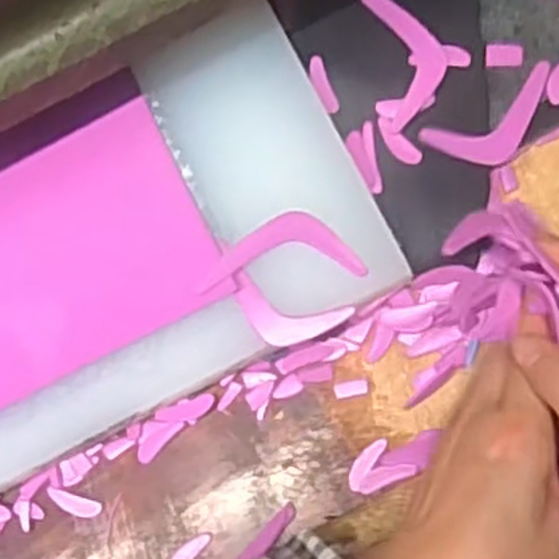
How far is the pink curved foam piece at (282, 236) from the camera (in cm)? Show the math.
Edges: (205, 287), (366, 272)
Physical size ≈ 7.8 cm
Apparent size = sqrt((366 - 205)^2 + (287 - 272)^2) = 162 px
Focal length ≈ 860 px
Depth = focal length * physical size / apparent size = 860 * 7.8 / 162 = 41.4 cm
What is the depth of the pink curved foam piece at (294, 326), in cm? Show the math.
Edges: (236, 277), (353, 315)
Physical size ≈ 5.9 cm
Apparent size = sqrt((353 - 236)^2 + (315 - 277)^2) = 123 px
Depth = focal length * physical size / apparent size = 860 * 5.9 / 123 = 41.3 cm
